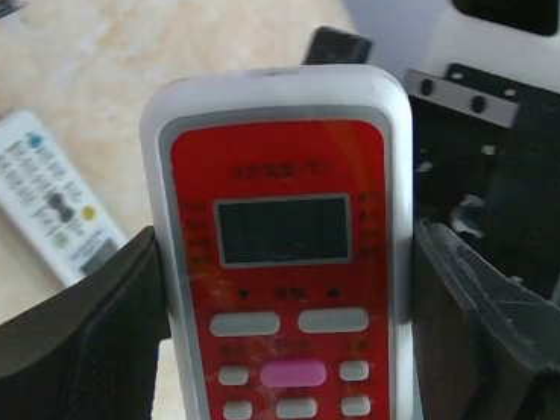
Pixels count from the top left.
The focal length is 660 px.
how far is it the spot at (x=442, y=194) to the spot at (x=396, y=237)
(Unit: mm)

89

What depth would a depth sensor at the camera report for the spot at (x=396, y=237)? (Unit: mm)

136

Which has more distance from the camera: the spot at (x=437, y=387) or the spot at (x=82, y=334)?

spot at (x=437, y=387)

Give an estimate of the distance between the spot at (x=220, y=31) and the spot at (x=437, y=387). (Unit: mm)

470

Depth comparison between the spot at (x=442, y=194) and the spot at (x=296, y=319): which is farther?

spot at (x=442, y=194)

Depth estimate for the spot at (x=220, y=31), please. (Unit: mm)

548

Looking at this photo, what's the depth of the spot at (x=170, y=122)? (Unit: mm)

127

